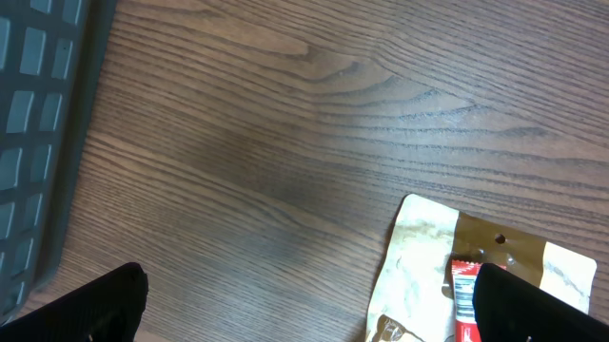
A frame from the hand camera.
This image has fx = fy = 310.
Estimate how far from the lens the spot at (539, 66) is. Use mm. 225 millimetres
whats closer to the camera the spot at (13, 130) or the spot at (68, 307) the spot at (68, 307)
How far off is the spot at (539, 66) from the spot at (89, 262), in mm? 403 millimetres
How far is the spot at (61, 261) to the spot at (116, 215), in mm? 74 millimetres
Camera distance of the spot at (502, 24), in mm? 224 millimetres
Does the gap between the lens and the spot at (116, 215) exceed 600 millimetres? no
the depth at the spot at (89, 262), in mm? 275 millimetres
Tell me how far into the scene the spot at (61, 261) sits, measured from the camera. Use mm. 278 millimetres
